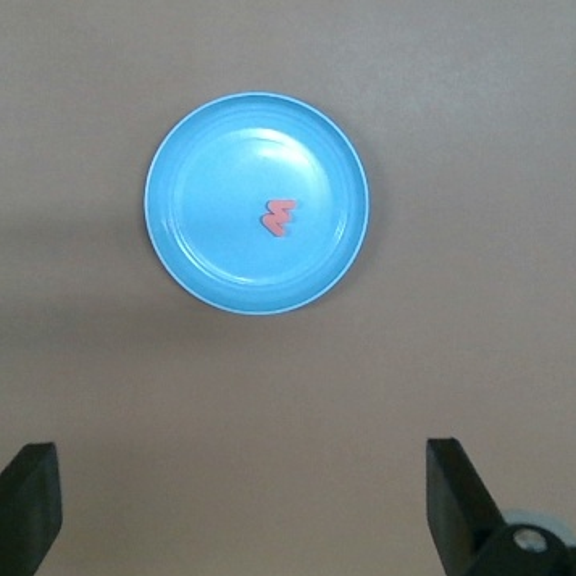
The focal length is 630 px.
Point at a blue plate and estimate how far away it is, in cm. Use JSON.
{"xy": [255, 183], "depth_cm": 56.4}
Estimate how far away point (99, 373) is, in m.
0.597
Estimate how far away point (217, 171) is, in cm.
56.2
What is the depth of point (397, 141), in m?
0.565
